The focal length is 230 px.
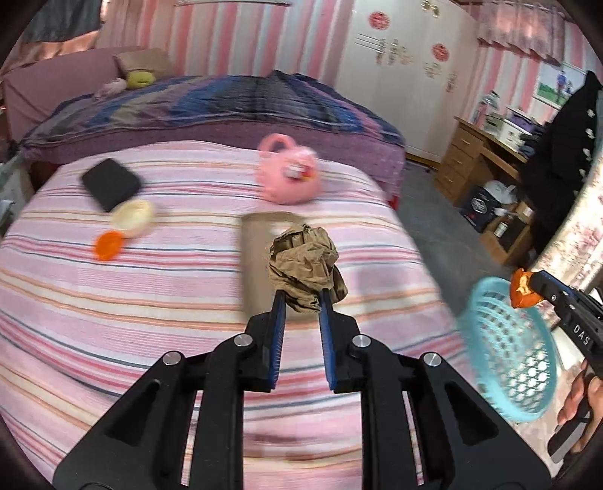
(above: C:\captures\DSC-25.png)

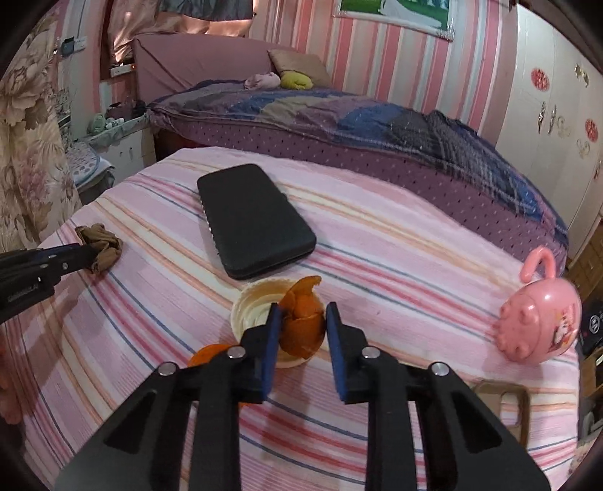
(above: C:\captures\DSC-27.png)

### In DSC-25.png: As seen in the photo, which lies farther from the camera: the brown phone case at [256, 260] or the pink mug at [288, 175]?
the pink mug

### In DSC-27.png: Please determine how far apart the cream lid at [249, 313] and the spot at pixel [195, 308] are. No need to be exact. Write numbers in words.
four centimetres

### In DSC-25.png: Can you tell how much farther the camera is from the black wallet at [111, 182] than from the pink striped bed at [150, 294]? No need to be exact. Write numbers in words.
eight centimetres

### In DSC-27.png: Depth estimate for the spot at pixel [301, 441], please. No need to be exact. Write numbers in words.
nine centimetres

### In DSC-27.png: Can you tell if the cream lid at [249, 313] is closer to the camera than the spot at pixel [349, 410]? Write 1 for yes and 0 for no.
0

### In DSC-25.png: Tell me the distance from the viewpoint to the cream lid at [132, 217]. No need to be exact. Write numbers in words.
twenty-five centimetres

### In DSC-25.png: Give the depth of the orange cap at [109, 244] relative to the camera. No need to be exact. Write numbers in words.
twenty-one centimetres

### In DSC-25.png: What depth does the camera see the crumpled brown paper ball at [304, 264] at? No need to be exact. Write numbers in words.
eleven centimetres

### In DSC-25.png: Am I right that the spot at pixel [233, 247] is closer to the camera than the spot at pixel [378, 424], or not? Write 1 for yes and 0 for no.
0

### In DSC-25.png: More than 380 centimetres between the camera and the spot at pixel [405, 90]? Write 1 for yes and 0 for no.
0

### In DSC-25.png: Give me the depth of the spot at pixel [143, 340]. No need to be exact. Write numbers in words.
fifteen centimetres

